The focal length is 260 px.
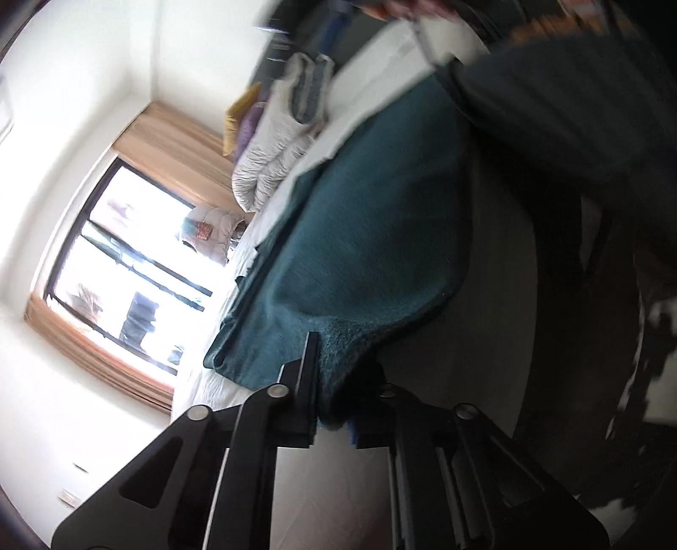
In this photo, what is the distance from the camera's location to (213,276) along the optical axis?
2919 mm

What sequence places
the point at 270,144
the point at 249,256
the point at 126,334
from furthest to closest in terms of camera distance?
the point at 126,334 → the point at 270,144 → the point at 249,256

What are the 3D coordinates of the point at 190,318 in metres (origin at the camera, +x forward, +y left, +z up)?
(2.739, 1.690, -0.552)

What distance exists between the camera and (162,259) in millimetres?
2636

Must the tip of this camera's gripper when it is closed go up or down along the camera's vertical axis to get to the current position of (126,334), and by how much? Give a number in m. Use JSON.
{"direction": "down", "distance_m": 0.704}

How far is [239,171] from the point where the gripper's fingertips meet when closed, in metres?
1.726

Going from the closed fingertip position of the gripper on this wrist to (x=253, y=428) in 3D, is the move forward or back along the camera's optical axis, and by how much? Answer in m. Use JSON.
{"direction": "back", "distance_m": 0.070}

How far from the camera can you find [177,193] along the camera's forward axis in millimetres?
2578

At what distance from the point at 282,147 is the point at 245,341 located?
1256mm

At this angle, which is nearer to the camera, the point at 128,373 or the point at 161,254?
the point at 128,373

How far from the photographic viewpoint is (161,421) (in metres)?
1.739

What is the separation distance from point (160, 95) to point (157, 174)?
1.167 metres

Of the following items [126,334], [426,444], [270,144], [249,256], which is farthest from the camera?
[126,334]

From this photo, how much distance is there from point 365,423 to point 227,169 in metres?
3.254

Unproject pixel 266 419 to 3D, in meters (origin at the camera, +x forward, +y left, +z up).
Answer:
(0.065, 0.019, -0.043)

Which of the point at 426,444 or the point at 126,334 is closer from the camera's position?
the point at 426,444

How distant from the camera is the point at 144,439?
128.2 centimetres

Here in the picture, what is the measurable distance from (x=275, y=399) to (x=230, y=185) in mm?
3131

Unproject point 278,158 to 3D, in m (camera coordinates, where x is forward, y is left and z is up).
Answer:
(1.419, 0.317, 0.670)

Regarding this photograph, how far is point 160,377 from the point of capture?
2.177 metres

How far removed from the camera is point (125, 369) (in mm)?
1866

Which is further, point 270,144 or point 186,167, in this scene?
point 186,167

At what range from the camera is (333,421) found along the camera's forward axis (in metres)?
0.078

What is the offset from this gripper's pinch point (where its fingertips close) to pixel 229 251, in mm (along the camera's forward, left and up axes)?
(2522, 1101, 260)

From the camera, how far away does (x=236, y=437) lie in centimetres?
5.6

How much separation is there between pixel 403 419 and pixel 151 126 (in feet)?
12.082

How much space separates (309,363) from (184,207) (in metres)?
3.375
